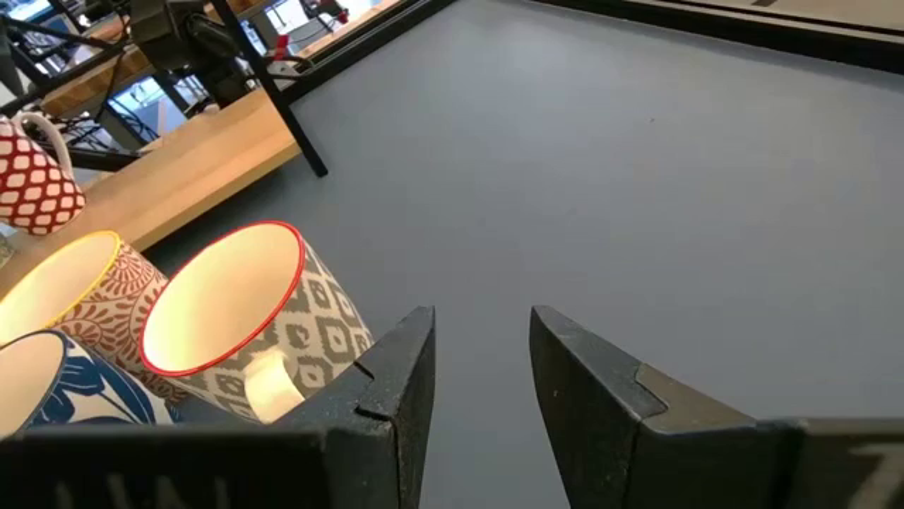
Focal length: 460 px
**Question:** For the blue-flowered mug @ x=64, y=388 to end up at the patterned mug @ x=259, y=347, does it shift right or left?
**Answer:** right

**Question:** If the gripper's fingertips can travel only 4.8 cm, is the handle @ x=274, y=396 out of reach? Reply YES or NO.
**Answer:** YES

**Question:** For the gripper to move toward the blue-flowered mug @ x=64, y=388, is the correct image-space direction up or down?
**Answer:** down

